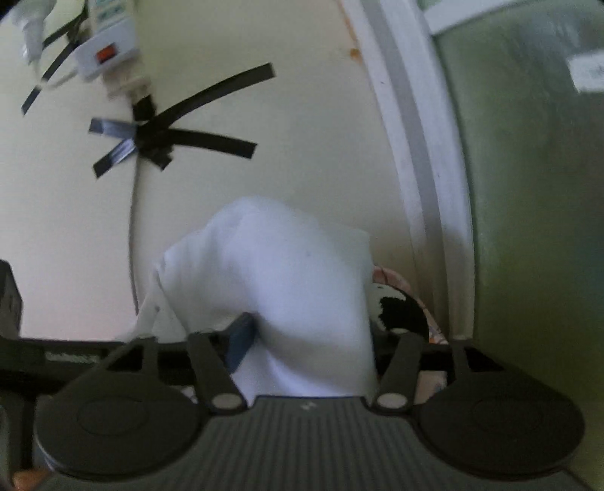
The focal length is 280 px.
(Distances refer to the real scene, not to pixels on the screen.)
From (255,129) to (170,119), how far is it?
0.09 metres

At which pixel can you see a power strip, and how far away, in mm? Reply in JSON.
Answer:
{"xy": [110, 53], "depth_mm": 151}

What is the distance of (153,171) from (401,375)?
29.2cm

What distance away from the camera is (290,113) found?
0.26 meters

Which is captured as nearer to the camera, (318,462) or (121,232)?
(318,462)

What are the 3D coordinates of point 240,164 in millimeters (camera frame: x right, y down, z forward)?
(-69, -92, 267)

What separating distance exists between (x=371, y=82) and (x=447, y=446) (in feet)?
1.04

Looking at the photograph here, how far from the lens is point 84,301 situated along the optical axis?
0.28 m

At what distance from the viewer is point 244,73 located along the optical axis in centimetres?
23.8

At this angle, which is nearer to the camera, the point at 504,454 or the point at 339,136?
the point at 504,454

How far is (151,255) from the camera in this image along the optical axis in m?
0.28

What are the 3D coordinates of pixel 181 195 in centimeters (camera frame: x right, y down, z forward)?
(-13.3, -6.2, 26.7)

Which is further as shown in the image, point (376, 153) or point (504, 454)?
point (376, 153)

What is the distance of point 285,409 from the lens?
5.4cm

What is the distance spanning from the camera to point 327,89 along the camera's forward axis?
258mm

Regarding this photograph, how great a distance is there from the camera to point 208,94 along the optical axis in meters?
0.24

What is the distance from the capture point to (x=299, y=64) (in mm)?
246

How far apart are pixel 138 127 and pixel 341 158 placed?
0.727 ft
